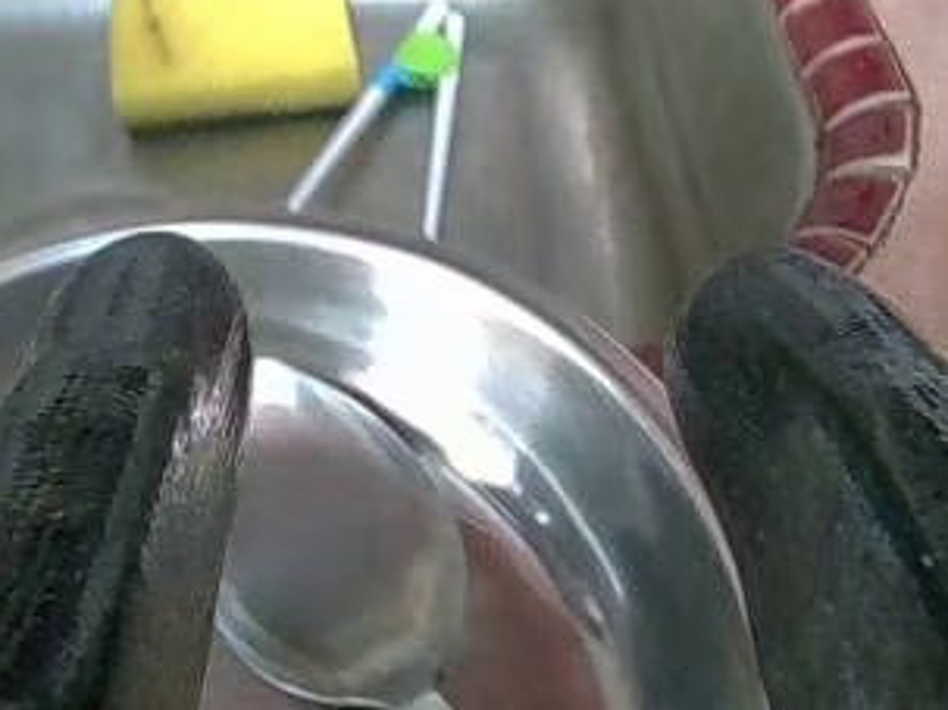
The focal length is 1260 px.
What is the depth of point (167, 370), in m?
0.082
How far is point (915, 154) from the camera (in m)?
0.243
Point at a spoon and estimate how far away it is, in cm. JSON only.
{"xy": [345, 573], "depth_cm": 17.8}
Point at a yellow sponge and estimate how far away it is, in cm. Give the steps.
Location: (248, 35)
Endpoints: (110, 62), (348, 23)
Apparent span = √((348 - 110)² + (62 - 23)²) = 241 px
True span ≈ 9.2 cm
Depth = focal length × true span / apparent span = 1260 × 9.2 / 241 = 48.1 cm
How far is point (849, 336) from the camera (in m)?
0.086
